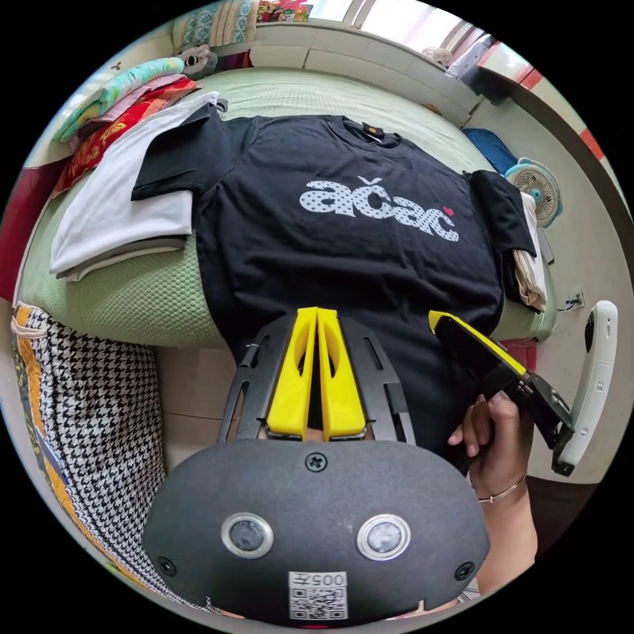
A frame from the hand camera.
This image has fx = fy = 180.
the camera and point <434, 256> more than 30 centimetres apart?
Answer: No.
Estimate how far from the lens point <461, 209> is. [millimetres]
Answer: Point <461, 209> sits about 275 millimetres away.
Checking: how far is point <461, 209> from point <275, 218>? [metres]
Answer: That's roughly 0.373 metres.
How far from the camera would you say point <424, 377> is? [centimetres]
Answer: Its depth is about 18.3 centimetres.
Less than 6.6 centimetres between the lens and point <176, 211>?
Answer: No.
